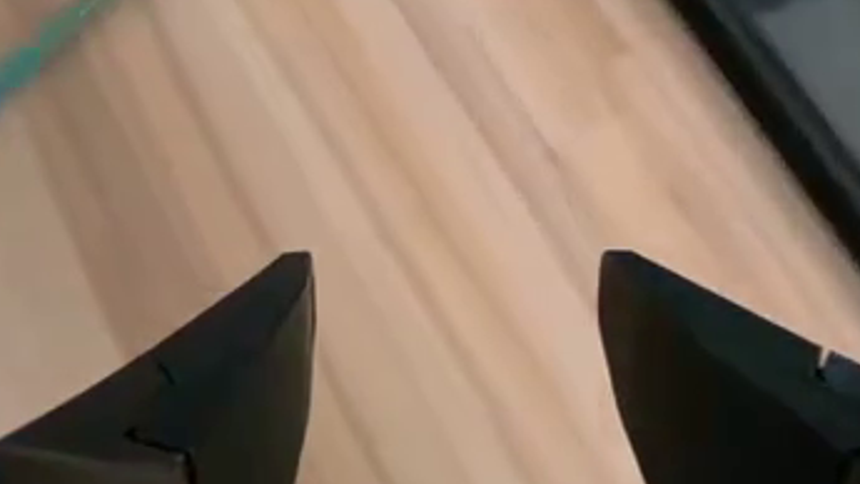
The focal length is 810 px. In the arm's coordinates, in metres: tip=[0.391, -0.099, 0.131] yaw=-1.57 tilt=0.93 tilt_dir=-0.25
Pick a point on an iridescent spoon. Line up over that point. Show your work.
Iridescent spoon: at (41, 38)
Spot straight below the gripper: (268, 453)
Error right in the image ≈ -0.084 m
Error up in the image ≈ 0.118 m
Image right, in the arm's axes = (cos(yaw), sin(yaw)) = (cos(-1.57), sin(-1.57)) = (0.001, -1.000)
Image up, in the arm's axes = (-sin(yaw), cos(yaw)) = (1.000, 0.001)
Move = error right × image right + error up × image up = -0.084 × (0.001, -1.000) + 0.118 × (1.000, 0.001) = (0.118, 0.084) m
Target = tip + move = (0.391, -0.099) + (0.118, 0.084) = (0.509, -0.015) m
Length of the move = √(0.118² + 0.084²) = 0.145 m
Lined up before the move (within 0.02 m)? 0.145 ≥ 0.02, so no
